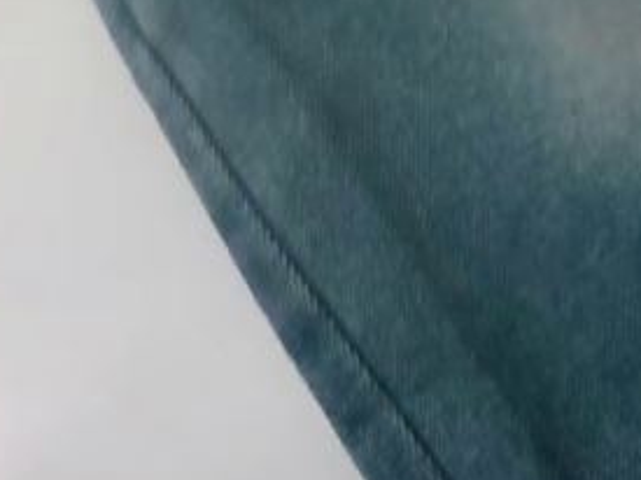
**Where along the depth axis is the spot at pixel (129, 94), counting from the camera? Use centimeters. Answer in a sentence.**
The camera is separated from the spot at pixel (129, 94) by 30.3 centimeters.

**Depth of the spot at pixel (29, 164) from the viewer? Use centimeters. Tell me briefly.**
The spot at pixel (29, 164) sits 31.1 centimeters from the camera.

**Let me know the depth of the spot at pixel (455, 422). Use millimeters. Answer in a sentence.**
The camera is separated from the spot at pixel (455, 422) by 236 millimeters.

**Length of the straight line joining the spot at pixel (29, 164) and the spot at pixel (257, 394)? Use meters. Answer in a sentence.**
The direct distance between the spot at pixel (29, 164) and the spot at pixel (257, 394) works out to 0.084 meters.

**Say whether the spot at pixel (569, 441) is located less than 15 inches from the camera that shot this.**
Yes.

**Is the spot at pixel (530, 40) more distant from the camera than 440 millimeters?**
No.

